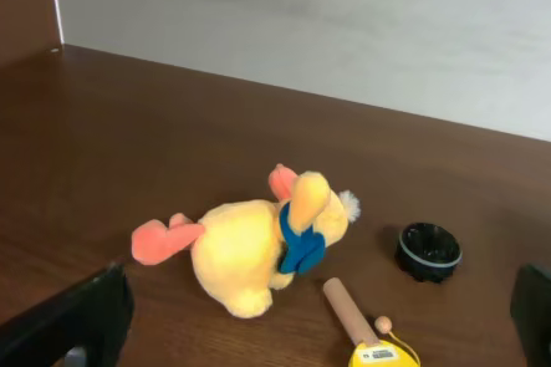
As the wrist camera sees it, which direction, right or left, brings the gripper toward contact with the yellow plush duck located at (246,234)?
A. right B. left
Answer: B
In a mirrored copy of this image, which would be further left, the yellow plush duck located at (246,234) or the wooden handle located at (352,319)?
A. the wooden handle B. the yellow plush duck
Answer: A
